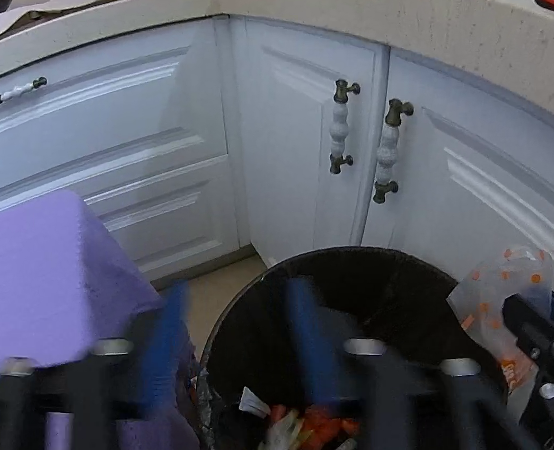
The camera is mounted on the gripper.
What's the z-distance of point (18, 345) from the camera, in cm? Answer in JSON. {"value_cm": 15.5}
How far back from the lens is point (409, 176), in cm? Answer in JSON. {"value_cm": 32.1}
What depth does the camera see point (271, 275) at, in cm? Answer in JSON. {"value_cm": 29.9}
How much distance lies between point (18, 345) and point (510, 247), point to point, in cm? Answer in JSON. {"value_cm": 38.1}
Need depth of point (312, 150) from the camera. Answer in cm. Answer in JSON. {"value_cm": 47.0}
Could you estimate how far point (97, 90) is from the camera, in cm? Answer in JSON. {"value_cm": 49.3}
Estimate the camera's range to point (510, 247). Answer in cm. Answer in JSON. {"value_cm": 22.9}
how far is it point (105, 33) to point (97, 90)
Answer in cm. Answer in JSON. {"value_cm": 11.2}
